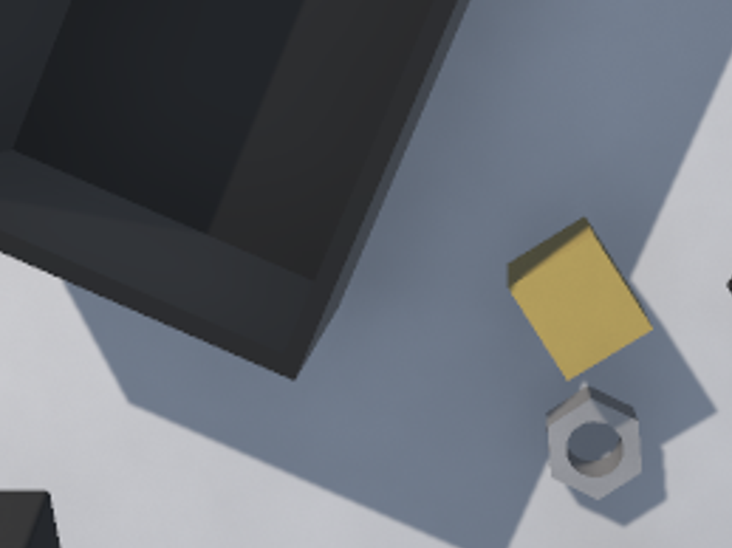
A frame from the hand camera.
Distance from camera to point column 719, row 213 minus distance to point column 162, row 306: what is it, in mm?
60
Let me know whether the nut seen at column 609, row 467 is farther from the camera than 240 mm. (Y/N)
Y
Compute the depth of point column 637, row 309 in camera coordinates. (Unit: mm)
332
